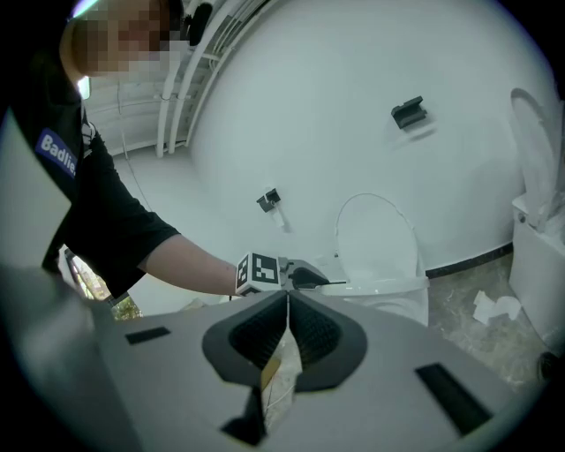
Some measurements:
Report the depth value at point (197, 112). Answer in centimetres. 115.5
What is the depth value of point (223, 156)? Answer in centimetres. 127.5
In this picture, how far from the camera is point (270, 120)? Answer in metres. 0.850
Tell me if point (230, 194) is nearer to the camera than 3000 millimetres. Yes
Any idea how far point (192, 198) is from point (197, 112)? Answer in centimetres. 111.3
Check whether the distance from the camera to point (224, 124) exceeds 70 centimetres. Yes
